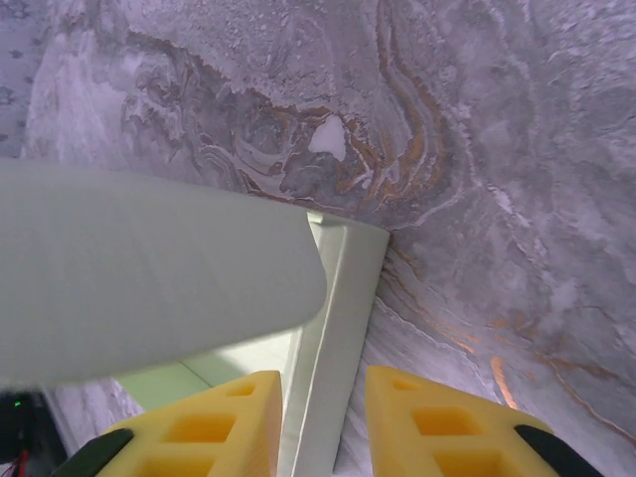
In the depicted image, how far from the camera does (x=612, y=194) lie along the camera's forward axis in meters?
0.101

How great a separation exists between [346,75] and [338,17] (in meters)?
0.028

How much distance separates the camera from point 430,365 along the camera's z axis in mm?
130

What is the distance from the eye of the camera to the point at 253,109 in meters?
0.201

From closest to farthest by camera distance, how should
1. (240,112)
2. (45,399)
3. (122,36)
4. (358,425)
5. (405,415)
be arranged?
(405,415) < (358,425) < (240,112) < (122,36) < (45,399)

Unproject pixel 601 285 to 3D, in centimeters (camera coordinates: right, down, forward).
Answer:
(7.4, 1.2, 10.1)

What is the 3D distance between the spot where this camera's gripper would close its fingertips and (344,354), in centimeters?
4.6

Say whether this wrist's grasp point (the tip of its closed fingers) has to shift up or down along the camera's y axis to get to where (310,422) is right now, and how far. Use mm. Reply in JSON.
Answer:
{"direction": "down", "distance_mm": 28}

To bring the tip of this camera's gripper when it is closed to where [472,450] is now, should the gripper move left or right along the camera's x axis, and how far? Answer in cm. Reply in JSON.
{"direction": "right", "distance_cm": 2.2}

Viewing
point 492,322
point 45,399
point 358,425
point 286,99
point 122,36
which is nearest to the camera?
point 492,322

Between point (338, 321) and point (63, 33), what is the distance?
491 mm

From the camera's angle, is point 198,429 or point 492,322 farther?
point 492,322

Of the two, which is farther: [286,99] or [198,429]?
[286,99]

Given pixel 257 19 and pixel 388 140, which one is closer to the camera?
pixel 388 140

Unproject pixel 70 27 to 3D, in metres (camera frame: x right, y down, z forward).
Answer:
(-0.269, -0.229, 0.415)

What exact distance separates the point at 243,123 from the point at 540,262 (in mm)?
156

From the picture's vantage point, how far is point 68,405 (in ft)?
1.119

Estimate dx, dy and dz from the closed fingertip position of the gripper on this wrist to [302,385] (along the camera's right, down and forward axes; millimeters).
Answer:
(-7, 14, 37)

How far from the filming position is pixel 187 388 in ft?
0.658

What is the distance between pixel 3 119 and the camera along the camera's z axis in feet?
1.768

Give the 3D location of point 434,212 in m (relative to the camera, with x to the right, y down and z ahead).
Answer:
(0.040, -0.009, 0.133)

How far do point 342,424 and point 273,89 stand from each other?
0.155 meters

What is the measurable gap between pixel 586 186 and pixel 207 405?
4.32 inches

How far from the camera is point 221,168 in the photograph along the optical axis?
21.6 centimetres

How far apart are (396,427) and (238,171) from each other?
16.6 cm

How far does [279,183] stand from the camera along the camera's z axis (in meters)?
0.184

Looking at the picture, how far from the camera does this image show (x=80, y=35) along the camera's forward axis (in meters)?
0.391
